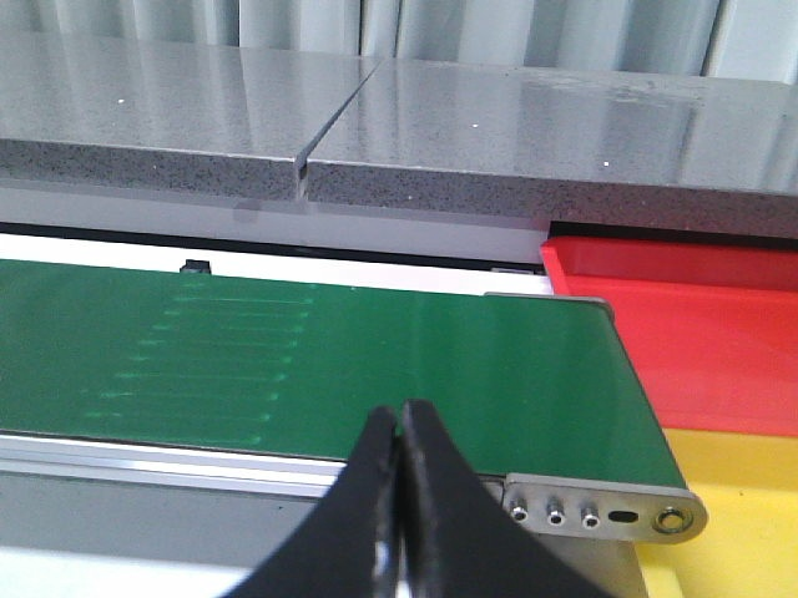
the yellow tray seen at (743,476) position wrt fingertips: 187 millimetres right, 147 millimetres down, 185 millimetres forward
